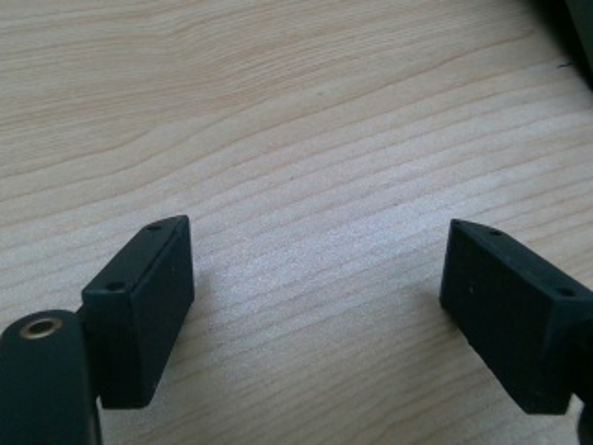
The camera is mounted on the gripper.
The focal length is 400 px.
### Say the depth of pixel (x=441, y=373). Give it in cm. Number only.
10.2

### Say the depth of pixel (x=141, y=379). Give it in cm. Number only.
6.6

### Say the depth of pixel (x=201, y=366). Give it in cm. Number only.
10.0

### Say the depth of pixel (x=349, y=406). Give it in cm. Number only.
9.7

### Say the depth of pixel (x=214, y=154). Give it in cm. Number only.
13.1

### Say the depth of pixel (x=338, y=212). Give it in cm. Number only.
12.3

